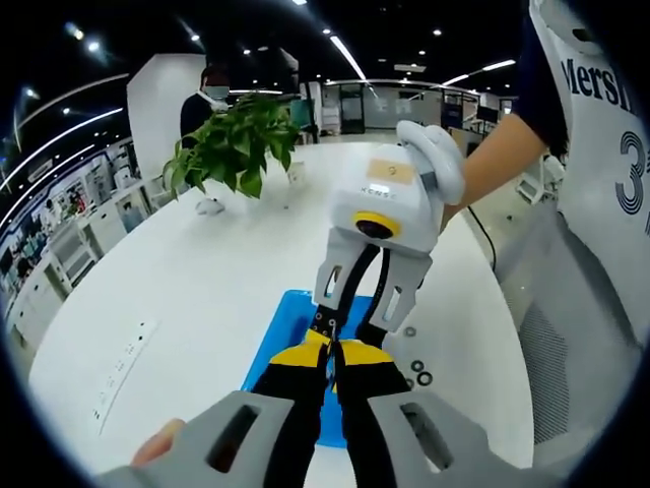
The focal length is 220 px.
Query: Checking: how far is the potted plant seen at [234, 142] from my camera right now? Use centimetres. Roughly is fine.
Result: Approximately 40 cm.
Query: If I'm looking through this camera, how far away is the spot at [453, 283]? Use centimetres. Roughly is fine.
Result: Approximately 31 cm.
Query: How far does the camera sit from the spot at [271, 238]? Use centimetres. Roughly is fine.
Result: Approximately 47 cm.
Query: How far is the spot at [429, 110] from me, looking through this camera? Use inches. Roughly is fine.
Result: Approximately 186 in.
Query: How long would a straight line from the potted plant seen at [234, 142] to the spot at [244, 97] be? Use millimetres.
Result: Approximately 163 mm.
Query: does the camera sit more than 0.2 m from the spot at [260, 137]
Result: Yes.
